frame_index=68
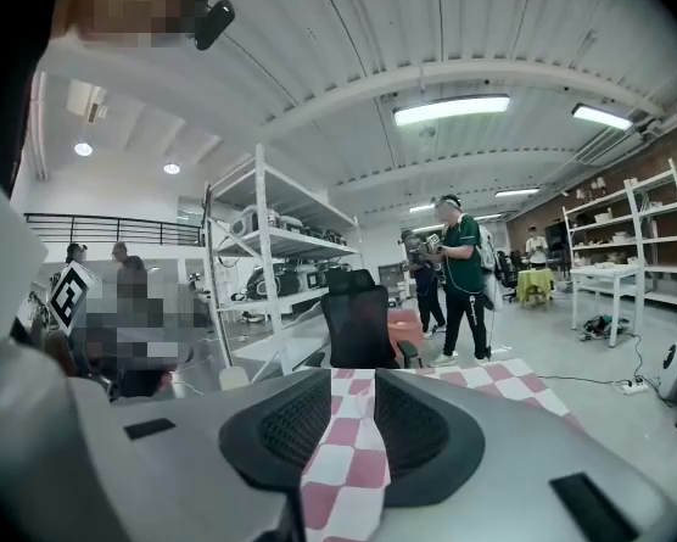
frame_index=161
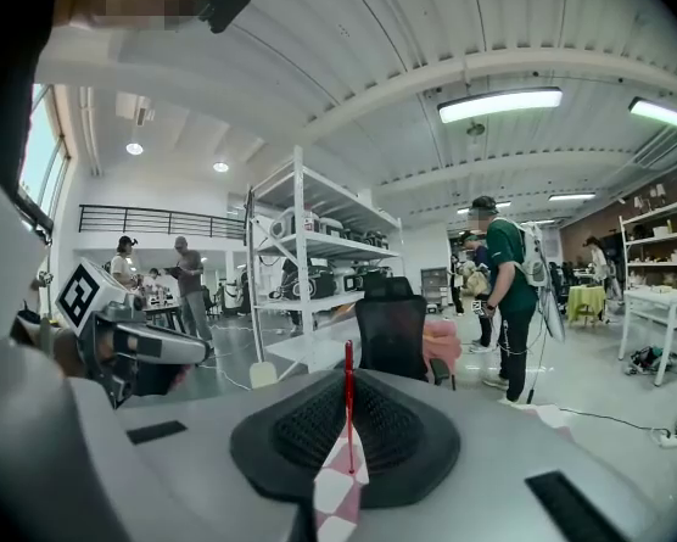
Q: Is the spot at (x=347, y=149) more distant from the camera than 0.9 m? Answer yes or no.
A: yes
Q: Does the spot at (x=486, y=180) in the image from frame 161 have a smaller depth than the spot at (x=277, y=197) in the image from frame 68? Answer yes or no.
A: no
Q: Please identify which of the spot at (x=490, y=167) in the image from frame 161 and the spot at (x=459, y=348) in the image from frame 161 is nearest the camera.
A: the spot at (x=459, y=348) in the image from frame 161
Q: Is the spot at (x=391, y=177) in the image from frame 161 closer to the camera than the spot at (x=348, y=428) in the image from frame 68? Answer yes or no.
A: no
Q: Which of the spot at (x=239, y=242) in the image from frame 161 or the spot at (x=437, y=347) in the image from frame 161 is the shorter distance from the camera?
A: the spot at (x=437, y=347) in the image from frame 161
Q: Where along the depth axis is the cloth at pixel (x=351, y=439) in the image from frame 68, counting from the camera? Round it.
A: 0.3 m
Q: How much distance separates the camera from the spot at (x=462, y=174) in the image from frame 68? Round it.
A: 3.2 m
